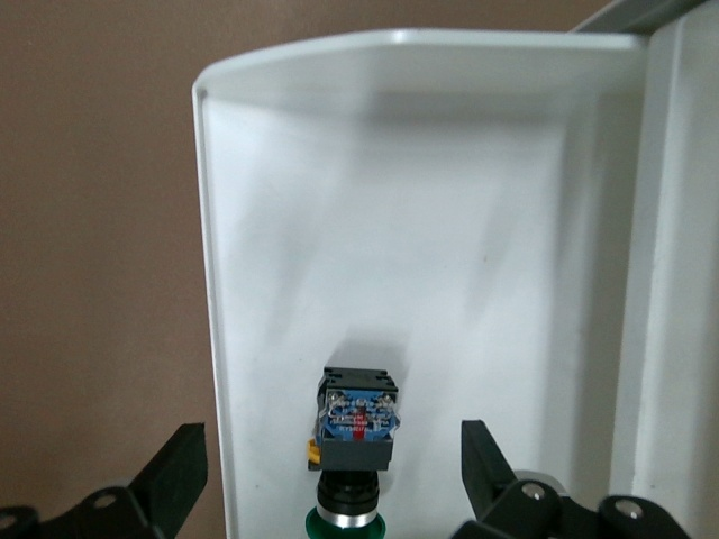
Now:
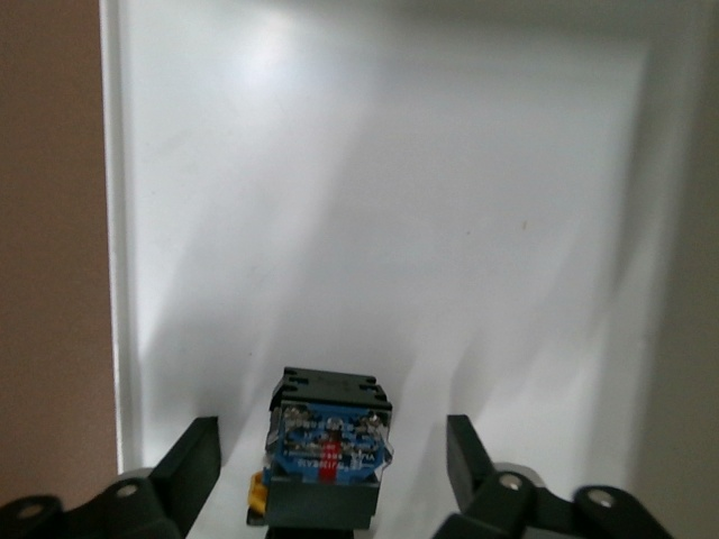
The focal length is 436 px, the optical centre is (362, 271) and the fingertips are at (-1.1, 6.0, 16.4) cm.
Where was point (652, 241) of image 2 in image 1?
[578, 267]
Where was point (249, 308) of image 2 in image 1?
[298, 329]
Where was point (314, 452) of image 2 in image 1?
[349, 421]
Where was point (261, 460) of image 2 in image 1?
[314, 428]
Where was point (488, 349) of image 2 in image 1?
[464, 345]
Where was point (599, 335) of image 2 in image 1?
[545, 330]
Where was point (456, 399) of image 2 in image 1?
[444, 381]
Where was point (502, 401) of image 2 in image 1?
[478, 381]
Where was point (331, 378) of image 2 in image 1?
[357, 373]
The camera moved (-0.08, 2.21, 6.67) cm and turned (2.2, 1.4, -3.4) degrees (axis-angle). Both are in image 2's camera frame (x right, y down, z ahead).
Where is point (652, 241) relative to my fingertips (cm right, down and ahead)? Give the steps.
Match in image 1: (578, 267)
Lens distortion: small
Without the rotation = (578, 267) rotated by (-2.2, -1.4, 3.4) degrees = (564, 296)
Shift in x = 564 − 652 = -88 px
Pixels from centre = 564 − 362 = 202 px
Depth = (focal length × move right − pixels from centre × move ahead) / shift = (436 × (-0.08) − 202 × 6.67) / (-88) = (-34.88 − 1347.34) / (-88) = -1382.22 / (-88) = 15.7 cm
Right of the camera ≈ 10.6 cm
Down from the camera ≈ -1.1 cm
From the fingertips = (right, down, depth) − fingertips = (10.6, -1.1, 15.7) − (-1.1, 6.0, 16.4) = (11.7, -7.1, -0.7) cm
If I closed now, would that point be between the fingertips? no
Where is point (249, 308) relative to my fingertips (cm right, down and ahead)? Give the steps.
Match in image 1: (298, 329)
Lens distortion: small
Without the rotation = (298, 329) rotated by (-2.2, -1.4, 3.4) degrees = (283, 342)
Shift in x = 283 − 249 = 34 px
Pixels from centre = 283 − 362 = -79 px
Depth = (focal length × move right − pixels from centre × move ahead) / shift = (436 × (-0.08) − (-79) × 6.67) / 34 = (-34.88 − (-526.93)) / 34 = 492.05 / 34 = 14.5 cm
Right of the camera = (x − centre x) × depth / focal length = (249 − 362) × 14.5 / 436 = -3.8 cm
Down from the camera = (y − centre y) × depth / focal length = (308 − 271) × 14.5 / 436 = 1.2 cm
From the fingertips = (right, down, depth) − fingertips = (-3.8, 1.2, 14.5) − (-1.1, 6.0, 16.4) = (-2.7, -4.8, -1.9) cm
If I closed now, would that point be between the fingertips? no
